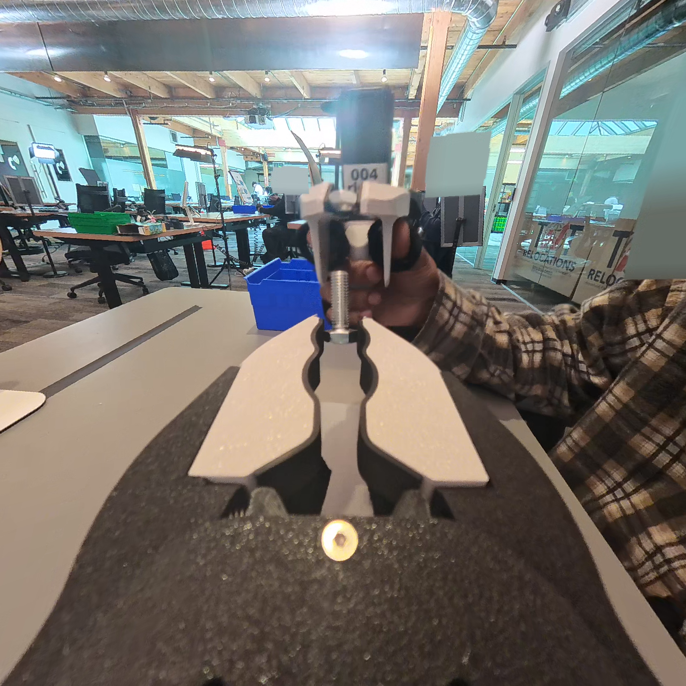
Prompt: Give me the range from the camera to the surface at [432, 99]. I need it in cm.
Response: 322.1 cm

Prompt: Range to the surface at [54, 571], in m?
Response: 0.191 m

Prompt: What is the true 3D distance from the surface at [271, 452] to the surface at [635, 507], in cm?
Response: 36.2 cm

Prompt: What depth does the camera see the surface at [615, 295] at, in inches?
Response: 12.7 in

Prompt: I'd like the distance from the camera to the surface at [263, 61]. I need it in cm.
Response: 348.6 cm

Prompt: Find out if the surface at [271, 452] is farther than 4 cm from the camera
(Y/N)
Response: Y

